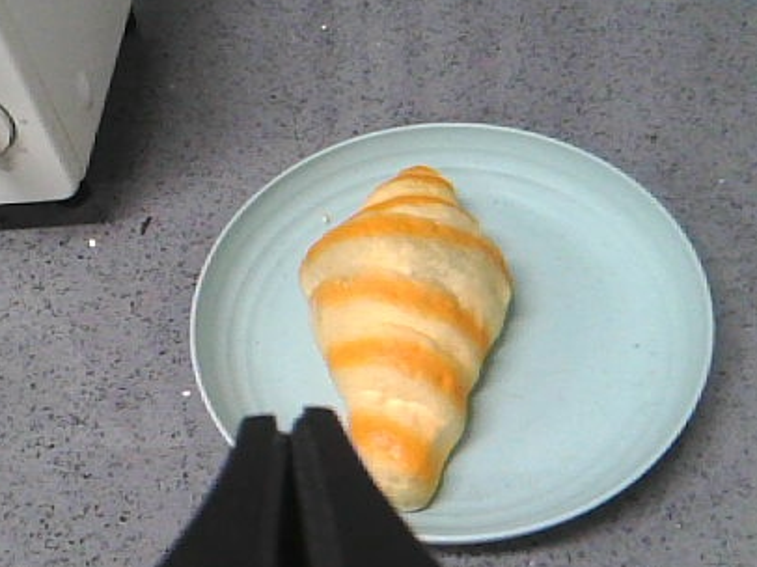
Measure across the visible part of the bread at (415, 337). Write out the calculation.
Actual size ≈ 7.3 cm
Edges: (328, 368), (507, 305)
Size in pixels = √((507 - 328)² + (368 - 305)²) = 190 px
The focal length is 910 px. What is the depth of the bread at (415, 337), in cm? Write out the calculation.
Depth = focal length × actual size / size in pixels = 910 × 7.3 / 190 = 35.0 cm
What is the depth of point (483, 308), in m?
0.344
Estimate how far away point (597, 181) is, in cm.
39.1
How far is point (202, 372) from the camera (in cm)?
35.3
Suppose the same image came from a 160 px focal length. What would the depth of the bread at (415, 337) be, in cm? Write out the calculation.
Depth = focal length × actual size / size in pixels = 160 × 7.3 / 190 = 6.1 cm
